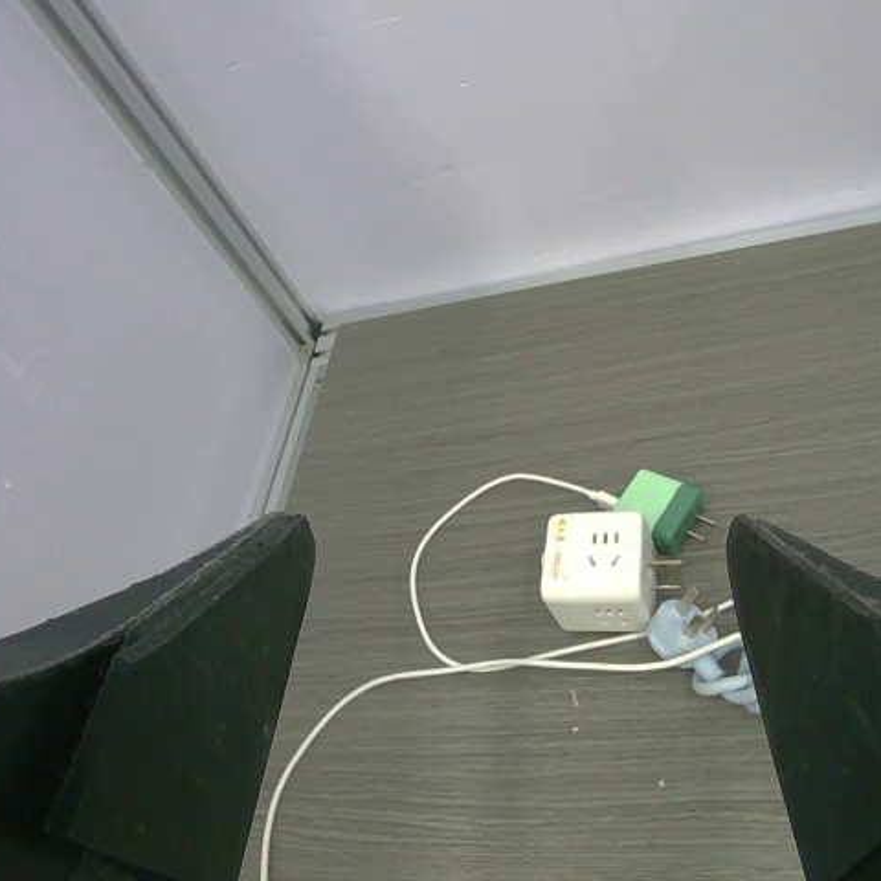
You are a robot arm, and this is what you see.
Prompt: what move in the camera's directions, left/right, up/down and forward/back, gets the green plug at x=659, y=511 to where the pale blue plug at x=685, y=628 is? Use millimetres. A rough figure will do. Count right and down and forward as positive. Return JSON.
Response: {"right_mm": 5, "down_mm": 59, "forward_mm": -51}

Prompt: To avoid a collision with the white cube socket, should the gripper sidestep left or right? Return JSON.
Response: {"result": "left"}

